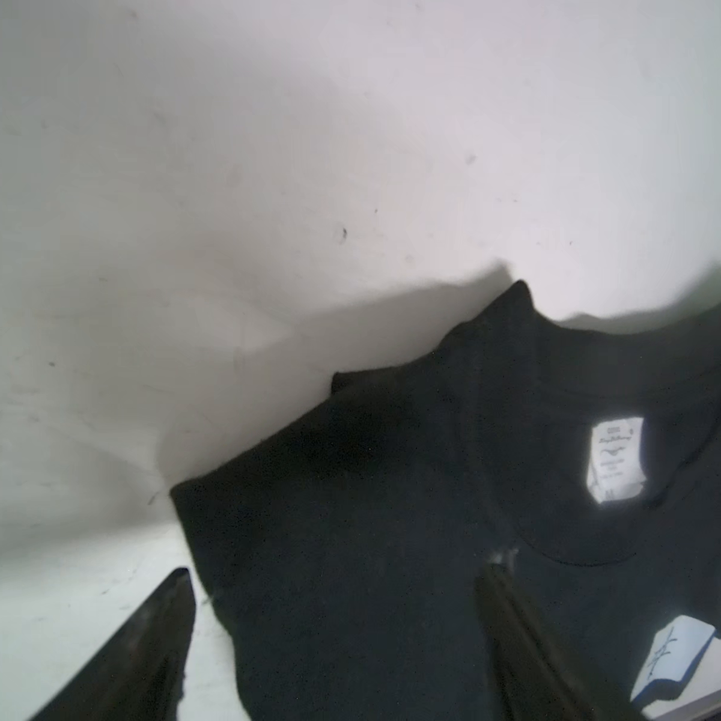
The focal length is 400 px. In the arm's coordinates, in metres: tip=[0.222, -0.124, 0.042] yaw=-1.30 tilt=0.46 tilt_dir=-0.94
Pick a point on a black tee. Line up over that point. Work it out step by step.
Black tee: pixel (395, 499)
Spot straight below the gripper: (305, 518)
Gap right in the picture ~ 0.029 m
Gap up in the picture ~ -0.001 m
Picture right, in the arm's axes = (cos(yaw), sin(yaw)) = (cos(-1.30), sin(-1.30)) = (0.267, -0.964)
Picture up, in the arm's axes = (-sin(yaw), cos(yaw)) = (0.964, 0.267)
Move = gap right * picture right + gap up * picture up = 0.029 * (0.267, -0.964) + (-0.001) * (0.964, 0.267) = (0.007, -0.028) m
New position = tip + move = (0.222, -0.124) + (0.007, -0.028) = (0.229, -0.152) m
Length of the move = sqrt(0.007**2 + (-0.028)**2) = 0.029 m
Lined up to begin with (within 0.02 m)? 0.029 >= 0.02, so no
